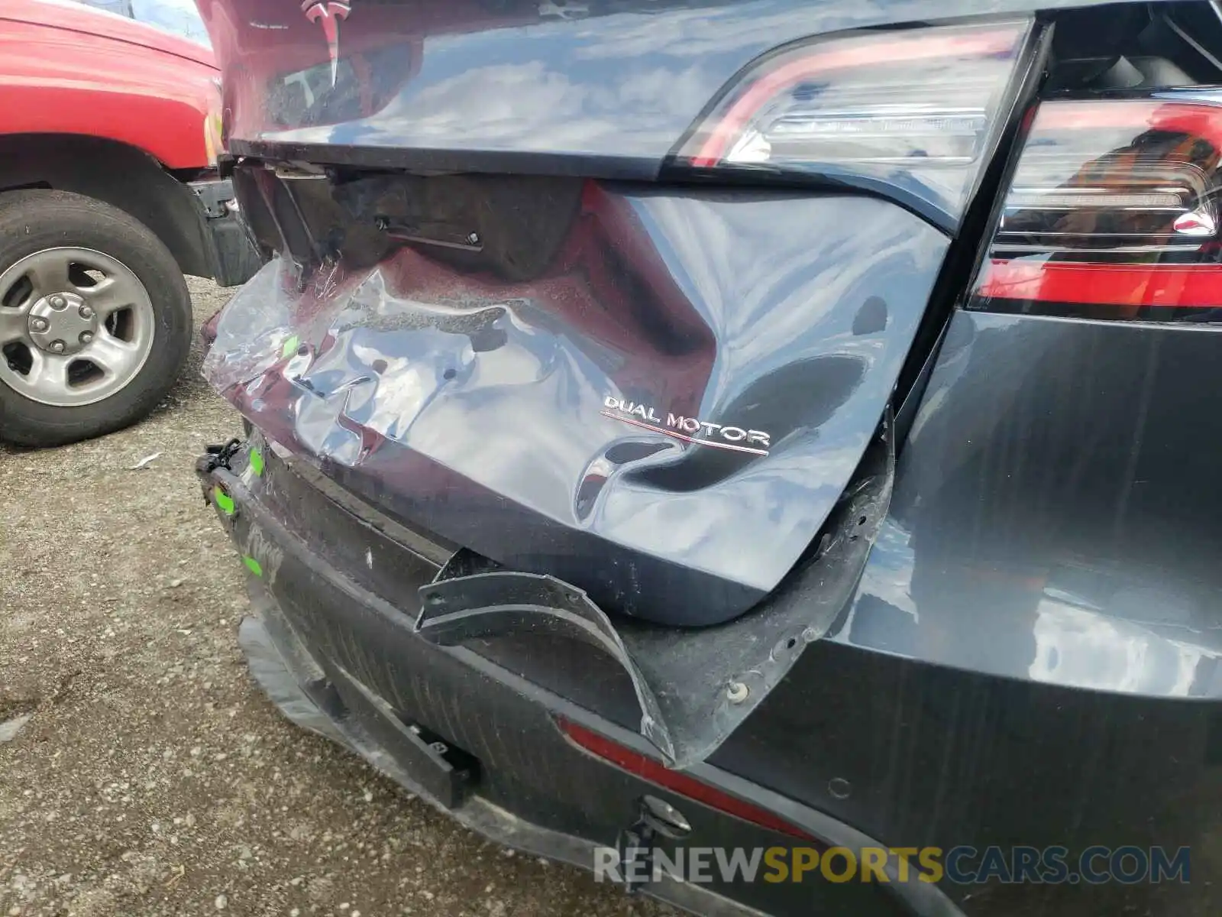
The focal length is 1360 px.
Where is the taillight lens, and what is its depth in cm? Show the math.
Location: (871, 113)
Opposite edges: (683, 142), (1011, 93)
Apparent size = √((1011 - 683)² + (142 - 93)²) = 332 px
Actual size ≈ 32.0 cm
Depth = focal length × actual size / apparent size = 1360 × 32.0 / 332 = 131.1 cm
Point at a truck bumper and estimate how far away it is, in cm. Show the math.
Location: (226, 232)
Opposite edges: (208, 179), (242, 283)
Apparent size = √((242 - 208)² + (283 - 179)²) = 109 px
Actual size ≈ 31.6 cm
Depth = focal length × actual size / apparent size = 1360 × 31.6 / 109 = 394.3 cm
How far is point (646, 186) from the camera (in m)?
1.42
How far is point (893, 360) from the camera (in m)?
1.31
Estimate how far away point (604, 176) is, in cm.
143.0
